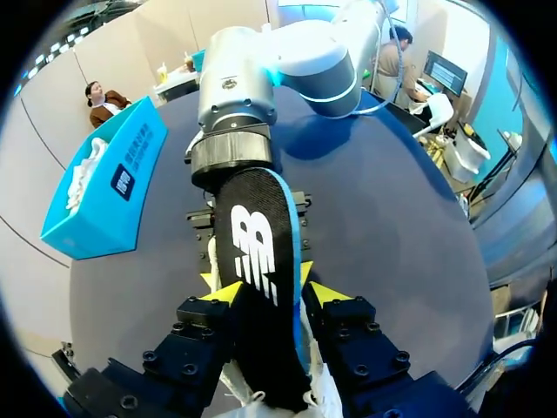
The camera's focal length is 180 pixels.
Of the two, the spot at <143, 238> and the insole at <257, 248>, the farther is the spot at <143, 238>.
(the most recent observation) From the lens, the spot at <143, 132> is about 311 mm away.
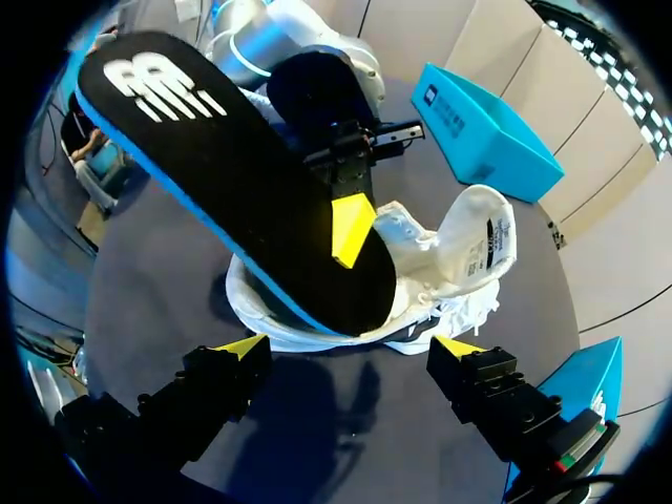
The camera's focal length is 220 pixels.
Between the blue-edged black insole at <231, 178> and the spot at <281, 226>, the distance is 29 mm.
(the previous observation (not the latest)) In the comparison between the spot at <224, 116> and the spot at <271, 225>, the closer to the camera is the spot at <271, 225>.
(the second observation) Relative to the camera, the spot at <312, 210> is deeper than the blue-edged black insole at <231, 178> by 42 mm.
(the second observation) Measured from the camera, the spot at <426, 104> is 442 mm away.
